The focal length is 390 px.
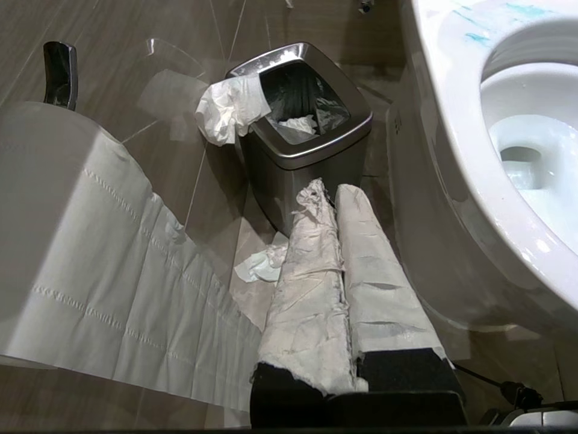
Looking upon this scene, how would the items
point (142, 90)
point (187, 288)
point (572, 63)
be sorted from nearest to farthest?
point (187, 288) → point (142, 90) → point (572, 63)

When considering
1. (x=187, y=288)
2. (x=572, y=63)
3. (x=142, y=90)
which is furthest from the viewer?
(x=572, y=63)

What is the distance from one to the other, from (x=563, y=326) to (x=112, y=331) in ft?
1.24

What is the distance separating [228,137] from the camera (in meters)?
0.60

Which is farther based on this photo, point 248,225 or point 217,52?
point 248,225

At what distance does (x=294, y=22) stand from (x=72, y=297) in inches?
39.87

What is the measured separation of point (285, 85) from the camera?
2.339 ft

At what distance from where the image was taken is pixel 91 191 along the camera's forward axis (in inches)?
6.66

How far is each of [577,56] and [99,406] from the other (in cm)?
70.5

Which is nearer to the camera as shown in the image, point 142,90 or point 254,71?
point 142,90

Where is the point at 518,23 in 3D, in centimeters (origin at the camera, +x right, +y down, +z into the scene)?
(29.4, -24.8, 48.8)

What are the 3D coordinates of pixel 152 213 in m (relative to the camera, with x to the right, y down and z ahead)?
(-0.076, -0.002, 0.217)

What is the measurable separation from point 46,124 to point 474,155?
0.37 m

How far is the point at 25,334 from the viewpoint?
0.432ft

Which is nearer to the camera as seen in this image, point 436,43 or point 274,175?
point 436,43

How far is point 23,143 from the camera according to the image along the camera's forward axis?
6.38 inches

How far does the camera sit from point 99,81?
32.1 centimetres

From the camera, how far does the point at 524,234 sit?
34.3cm

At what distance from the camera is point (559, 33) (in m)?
0.50

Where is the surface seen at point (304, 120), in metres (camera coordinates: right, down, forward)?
(0.031, -0.189, 0.760)

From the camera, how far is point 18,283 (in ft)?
0.45

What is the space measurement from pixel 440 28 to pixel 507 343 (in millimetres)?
546

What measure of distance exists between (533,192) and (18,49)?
633 mm
